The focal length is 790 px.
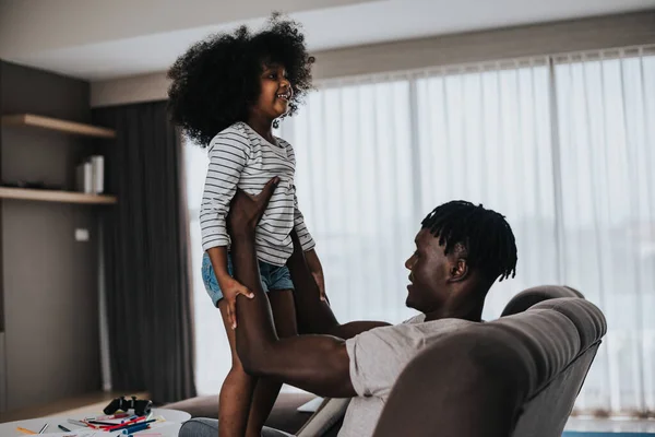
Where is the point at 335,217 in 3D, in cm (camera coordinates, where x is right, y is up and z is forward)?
(6, 0, 545)

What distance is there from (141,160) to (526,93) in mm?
2893

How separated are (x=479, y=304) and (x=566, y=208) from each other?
3530mm

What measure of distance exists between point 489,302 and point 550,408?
153 inches

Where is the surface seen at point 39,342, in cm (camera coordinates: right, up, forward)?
(-207, -89, 566)

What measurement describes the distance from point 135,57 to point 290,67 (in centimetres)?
338

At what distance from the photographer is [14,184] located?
535 cm

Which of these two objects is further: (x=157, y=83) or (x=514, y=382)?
(x=157, y=83)

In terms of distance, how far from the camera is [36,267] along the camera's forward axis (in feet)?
18.5

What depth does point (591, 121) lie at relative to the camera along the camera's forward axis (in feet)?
16.0

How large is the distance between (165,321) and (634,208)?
133 inches

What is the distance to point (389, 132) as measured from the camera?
532 cm

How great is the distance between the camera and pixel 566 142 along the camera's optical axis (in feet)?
16.1

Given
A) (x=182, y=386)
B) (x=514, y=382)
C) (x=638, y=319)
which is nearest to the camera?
(x=514, y=382)

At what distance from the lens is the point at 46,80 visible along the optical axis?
583cm

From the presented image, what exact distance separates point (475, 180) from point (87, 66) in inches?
114

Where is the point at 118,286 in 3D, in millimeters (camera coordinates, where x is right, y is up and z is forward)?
(-1612, -526, 6066)

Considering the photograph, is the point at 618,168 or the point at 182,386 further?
the point at 182,386

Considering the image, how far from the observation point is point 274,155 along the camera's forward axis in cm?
208

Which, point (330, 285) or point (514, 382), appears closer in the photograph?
point (514, 382)

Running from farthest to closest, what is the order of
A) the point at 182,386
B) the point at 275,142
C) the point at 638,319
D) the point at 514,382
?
the point at 182,386
the point at 638,319
the point at 275,142
the point at 514,382

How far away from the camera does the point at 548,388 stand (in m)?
1.11

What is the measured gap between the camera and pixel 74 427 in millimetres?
2523
